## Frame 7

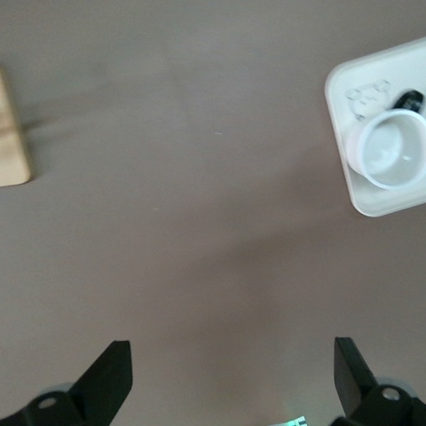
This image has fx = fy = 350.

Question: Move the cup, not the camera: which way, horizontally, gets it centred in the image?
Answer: left

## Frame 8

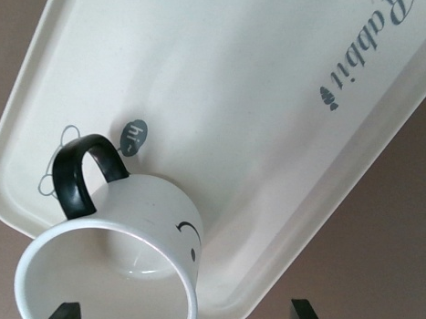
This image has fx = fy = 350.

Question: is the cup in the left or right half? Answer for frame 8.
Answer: left

